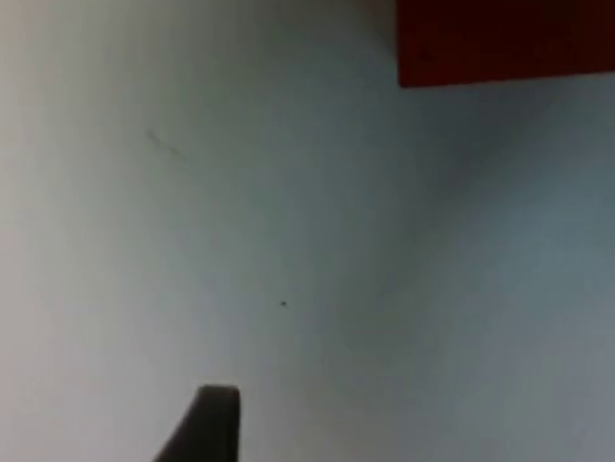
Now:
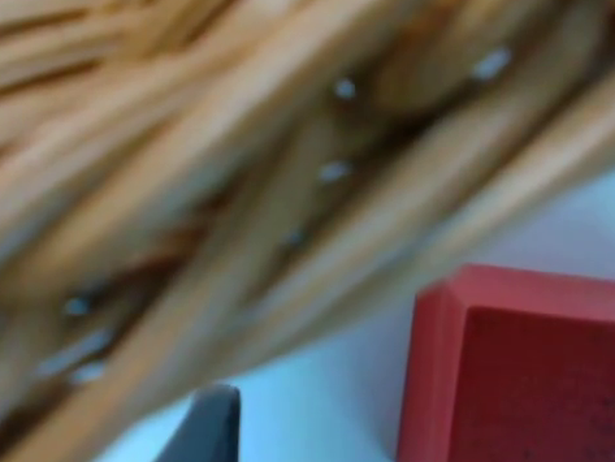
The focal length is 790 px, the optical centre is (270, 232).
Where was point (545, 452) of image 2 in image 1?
out of view
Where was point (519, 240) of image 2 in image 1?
out of view
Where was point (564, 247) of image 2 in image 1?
out of view
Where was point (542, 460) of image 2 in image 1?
out of view
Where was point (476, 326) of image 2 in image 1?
out of view
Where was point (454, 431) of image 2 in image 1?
out of view
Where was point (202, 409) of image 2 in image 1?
on the gripper
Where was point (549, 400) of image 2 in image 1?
out of view
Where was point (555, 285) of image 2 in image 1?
out of view
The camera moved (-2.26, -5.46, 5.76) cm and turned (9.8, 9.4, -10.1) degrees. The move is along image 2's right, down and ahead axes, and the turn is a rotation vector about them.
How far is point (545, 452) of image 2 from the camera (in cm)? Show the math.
Same point in image 1: out of view, so can't triangulate
Depth by eye ≈ 12.3 cm
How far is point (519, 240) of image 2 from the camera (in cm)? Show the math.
Same point in image 1: out of view, so can't triangulate
Depth by eye ≈ 16.9 cm
